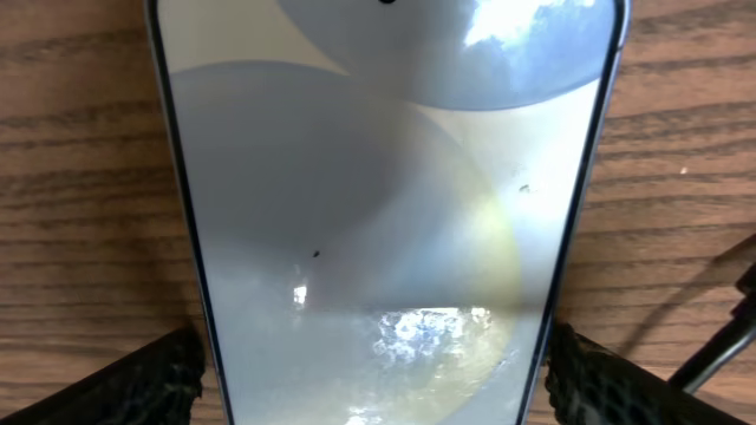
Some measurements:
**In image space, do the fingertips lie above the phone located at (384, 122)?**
No.

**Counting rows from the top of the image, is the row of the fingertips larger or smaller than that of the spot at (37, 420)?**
Smaller.

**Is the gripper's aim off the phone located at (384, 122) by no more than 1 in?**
No.

